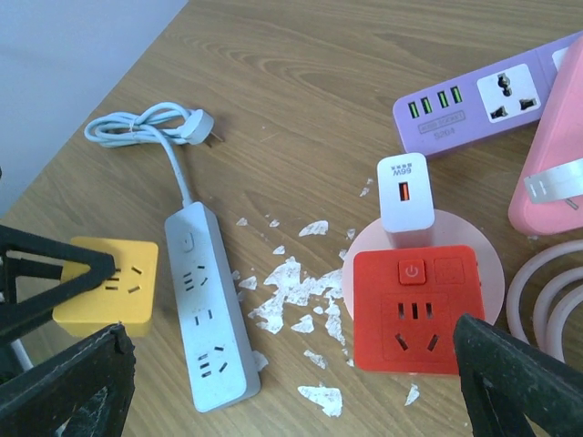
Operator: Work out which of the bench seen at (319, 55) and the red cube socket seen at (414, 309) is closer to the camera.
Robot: red cube socket
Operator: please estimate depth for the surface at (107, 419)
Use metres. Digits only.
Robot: 0.082
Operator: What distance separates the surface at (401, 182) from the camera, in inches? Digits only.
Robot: 8.1
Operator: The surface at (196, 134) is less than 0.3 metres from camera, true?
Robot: No.
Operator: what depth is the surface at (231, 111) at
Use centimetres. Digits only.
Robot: 40.6
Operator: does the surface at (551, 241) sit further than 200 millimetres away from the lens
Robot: Yes.
